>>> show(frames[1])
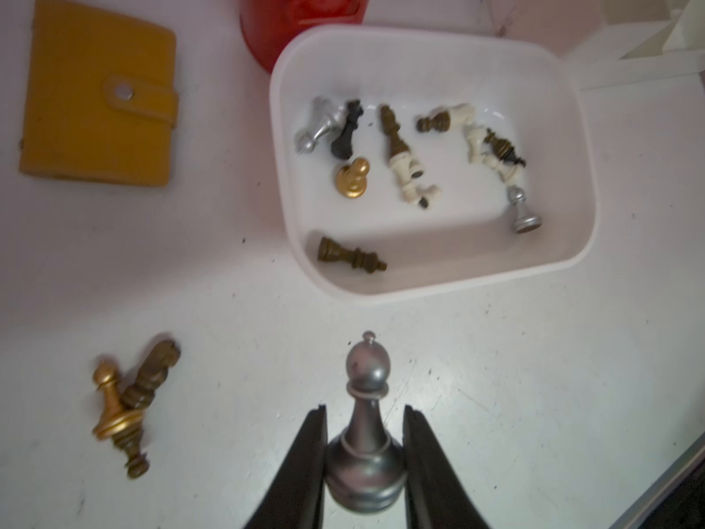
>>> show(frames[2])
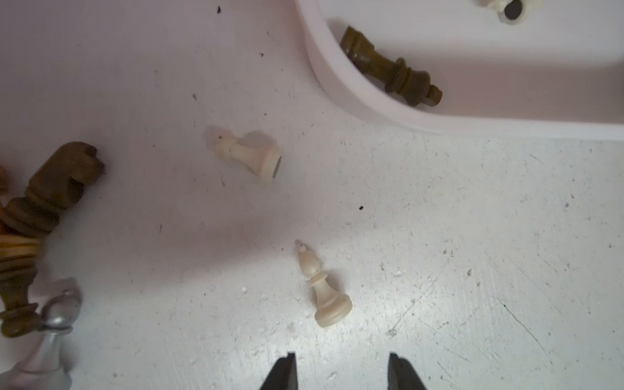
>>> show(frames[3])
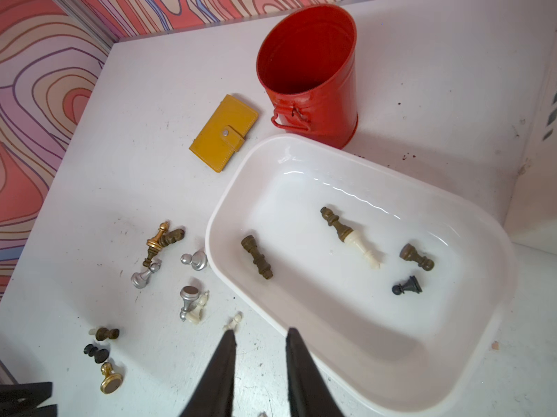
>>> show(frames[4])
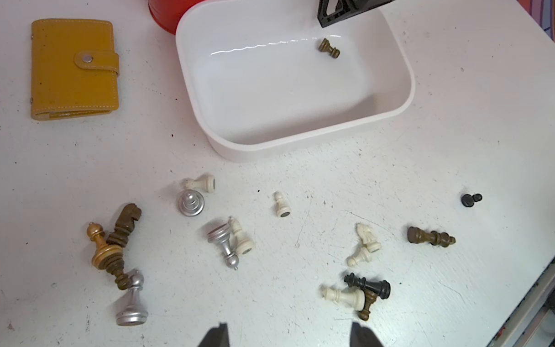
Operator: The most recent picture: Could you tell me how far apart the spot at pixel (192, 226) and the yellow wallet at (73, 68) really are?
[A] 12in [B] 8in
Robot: [B] 8in
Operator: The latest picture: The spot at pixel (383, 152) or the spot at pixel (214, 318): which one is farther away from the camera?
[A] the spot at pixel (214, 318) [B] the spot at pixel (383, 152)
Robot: [B] the spot at pixel (383, 152)
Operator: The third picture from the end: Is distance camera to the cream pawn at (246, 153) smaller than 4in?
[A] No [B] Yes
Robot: [A] No
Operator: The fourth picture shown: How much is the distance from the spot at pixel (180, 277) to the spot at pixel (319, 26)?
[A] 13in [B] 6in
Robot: [A] 13in
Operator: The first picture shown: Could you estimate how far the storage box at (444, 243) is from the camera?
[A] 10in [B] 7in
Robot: [A] 10in
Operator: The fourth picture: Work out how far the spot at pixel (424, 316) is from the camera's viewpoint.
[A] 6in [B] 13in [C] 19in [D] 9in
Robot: [B] 13in
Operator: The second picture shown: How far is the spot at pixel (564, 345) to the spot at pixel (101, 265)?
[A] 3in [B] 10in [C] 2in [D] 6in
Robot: [B] 10in
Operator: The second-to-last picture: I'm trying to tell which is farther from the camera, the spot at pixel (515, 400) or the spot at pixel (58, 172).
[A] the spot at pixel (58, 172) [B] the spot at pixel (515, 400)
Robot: [A] the spot at pixel (58, 172)
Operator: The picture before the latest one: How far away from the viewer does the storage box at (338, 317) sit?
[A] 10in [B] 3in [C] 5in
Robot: [A] 10in
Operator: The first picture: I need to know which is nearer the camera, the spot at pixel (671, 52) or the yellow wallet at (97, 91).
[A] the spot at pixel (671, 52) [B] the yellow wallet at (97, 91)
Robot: [B] the yellow wallet at (97, 91)
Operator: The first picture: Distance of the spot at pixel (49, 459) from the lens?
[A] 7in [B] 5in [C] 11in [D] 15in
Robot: [A] 7in
